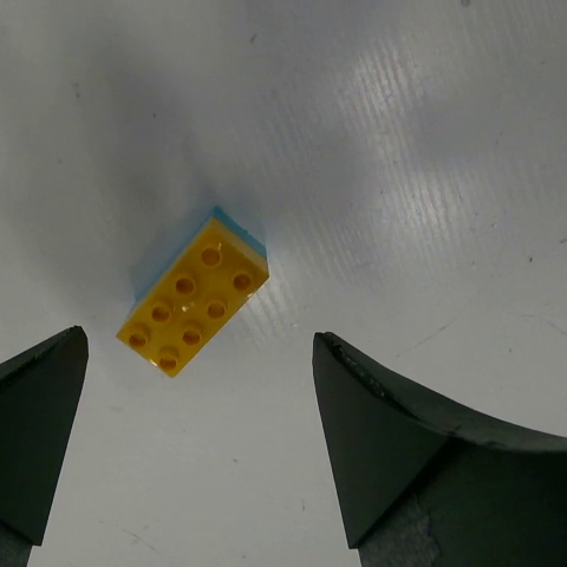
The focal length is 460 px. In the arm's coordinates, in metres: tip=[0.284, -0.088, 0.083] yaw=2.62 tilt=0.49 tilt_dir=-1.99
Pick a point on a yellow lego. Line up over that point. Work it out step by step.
Yellow lego: pixel (220, 271)
Spot straight below the gripper: (208, 294)
Offset right in the image ≈ 0.004 m
Offset up in the image ≈ 0.009 m
Image right, in the arm's axes = (cos(yaw), sin(yaw)) = (cos(2.62), sin(2.62)) = (-0.867, 0.498)
Image up, in the arm's axes = (-sin(yaw), cos(yaw)) = (-0.498, -0.867)
Move = offset right × image right + offset up × image up = 0.004 × (-0.867, 0.498) + 0.009 × (-0.498, -0.867) = (-0.008, -0.006) m
Target = tip + move = (0.284, -0.088) + (-0.008, -0.006) = (0.276, -0.094) m
Distance to move = √((-0.008)² + (-0.006)²) = 0.010 m
Lined up before the move (within 0.02 m)? 0.010 < 0.02, so yes
